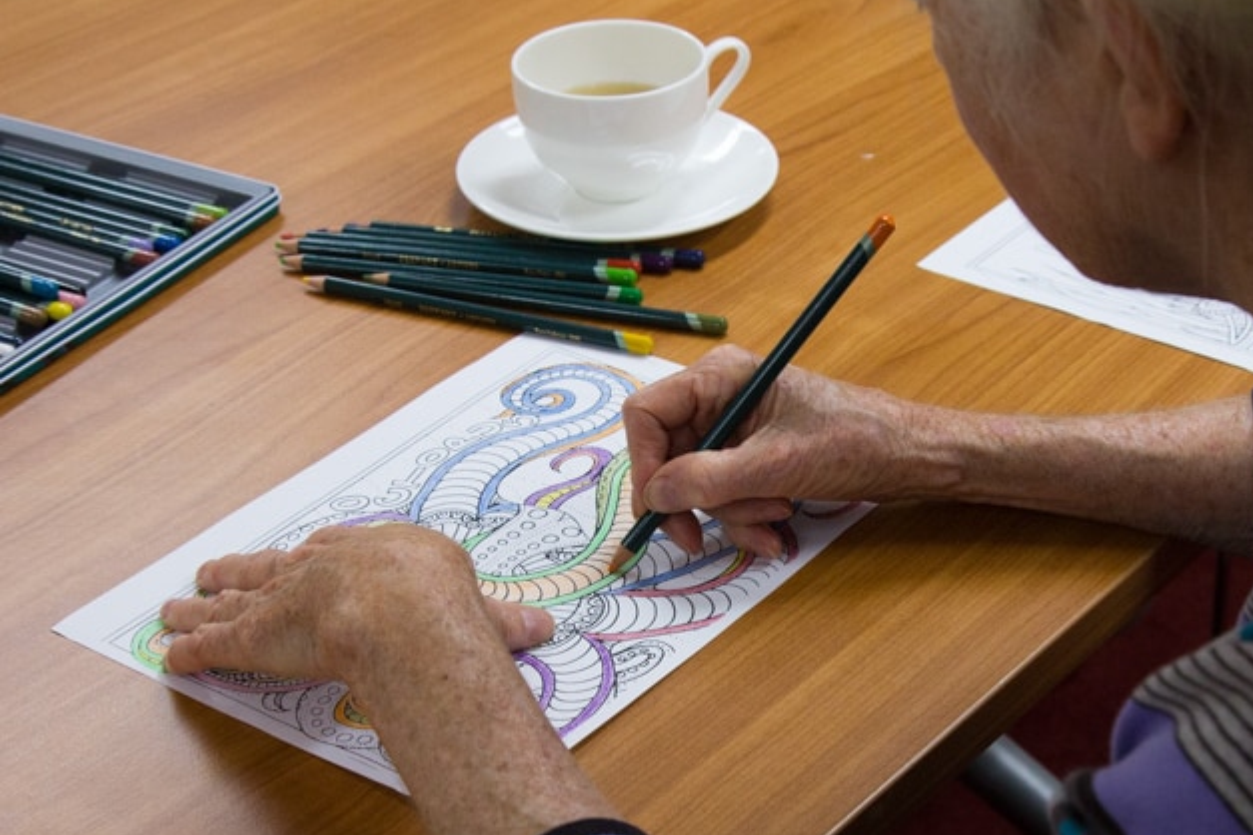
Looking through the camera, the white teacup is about 46.1 inches away.
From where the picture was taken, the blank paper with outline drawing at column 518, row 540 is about 40.3 inches away.
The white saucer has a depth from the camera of 47.1 inches.
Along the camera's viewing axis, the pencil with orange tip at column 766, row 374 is 41.0 inches out.
